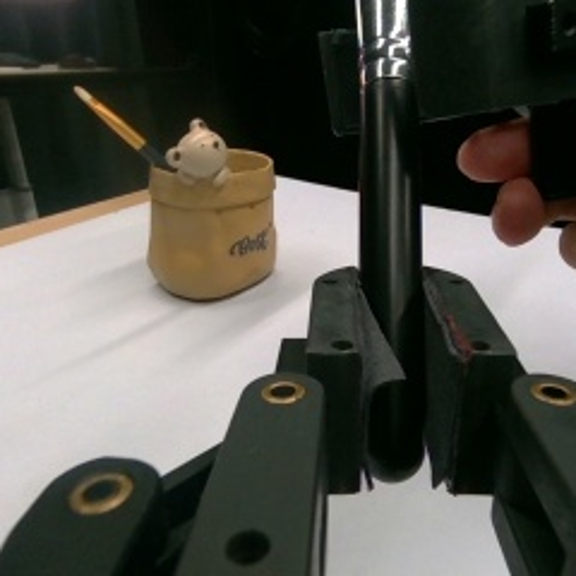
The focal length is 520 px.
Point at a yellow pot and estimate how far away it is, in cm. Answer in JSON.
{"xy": [212, 226], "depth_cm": 30.4}
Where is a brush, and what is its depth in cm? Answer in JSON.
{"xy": [390, 241], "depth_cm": 8.7}
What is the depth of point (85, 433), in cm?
22.0
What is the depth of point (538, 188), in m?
0.160
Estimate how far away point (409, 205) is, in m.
0.088
